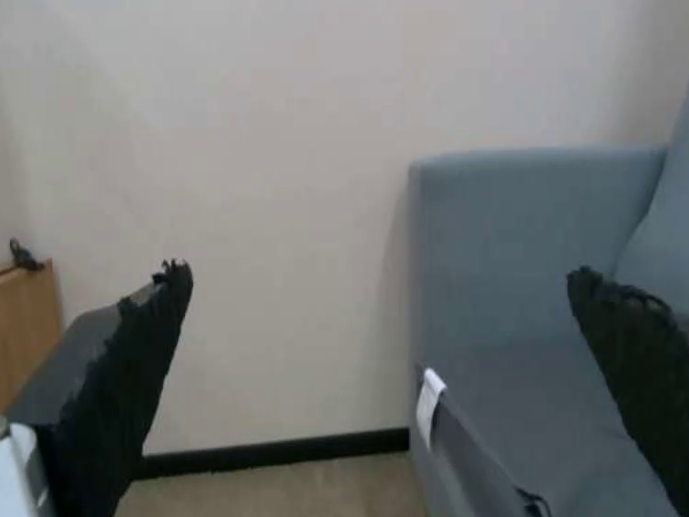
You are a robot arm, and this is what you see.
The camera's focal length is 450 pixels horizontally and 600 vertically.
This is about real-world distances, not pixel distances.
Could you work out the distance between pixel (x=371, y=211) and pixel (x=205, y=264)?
~40.8 cm
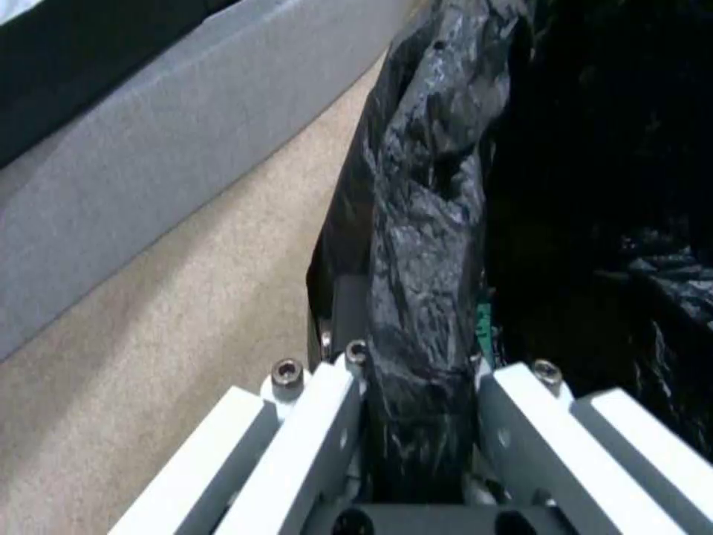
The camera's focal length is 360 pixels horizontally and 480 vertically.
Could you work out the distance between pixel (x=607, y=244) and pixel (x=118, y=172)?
~50.2 cm
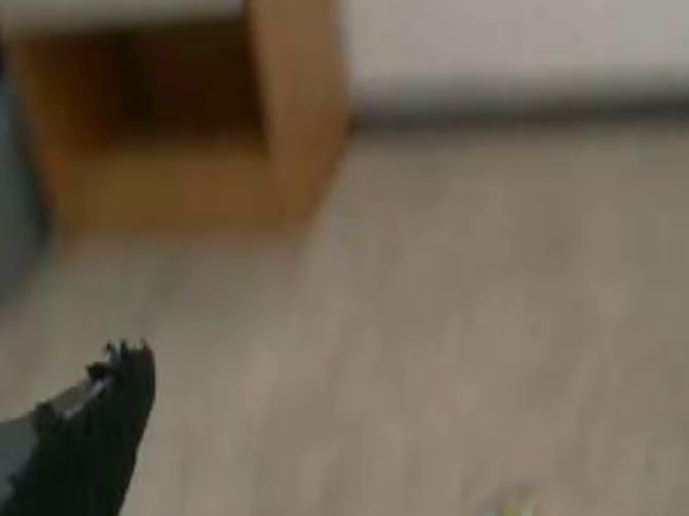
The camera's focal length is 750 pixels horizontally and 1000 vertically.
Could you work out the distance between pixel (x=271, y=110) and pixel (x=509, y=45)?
~43.5 cm
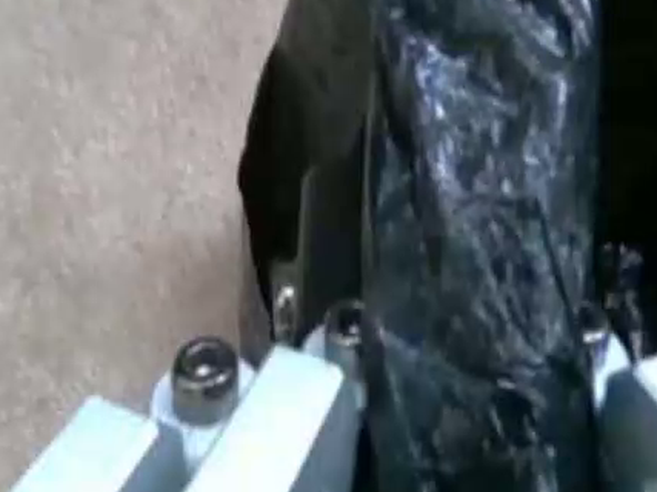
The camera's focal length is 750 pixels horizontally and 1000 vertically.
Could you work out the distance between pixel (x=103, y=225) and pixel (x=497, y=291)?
~28.6 cm
